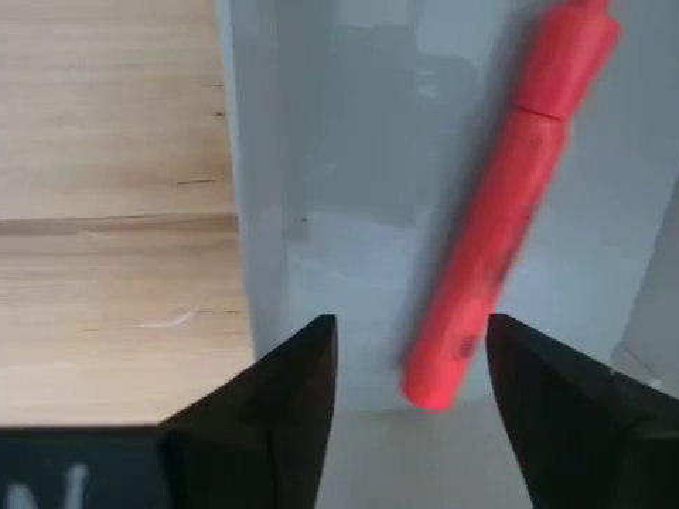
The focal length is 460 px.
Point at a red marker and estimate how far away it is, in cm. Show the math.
Position in the image: (505, 212)
Endpoints: (475, 187), (533, 213)
Apparent span = sqrt((533 - 475)**2 + (213 - 187)**2) = 64 px
True span ~ 1.7 cm
Depth = focal length * true span / apparent span = 460 * 1.7 / 64 = 12.2 cm
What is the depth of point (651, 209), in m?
0.15
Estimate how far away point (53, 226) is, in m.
0.12
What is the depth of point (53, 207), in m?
0.11
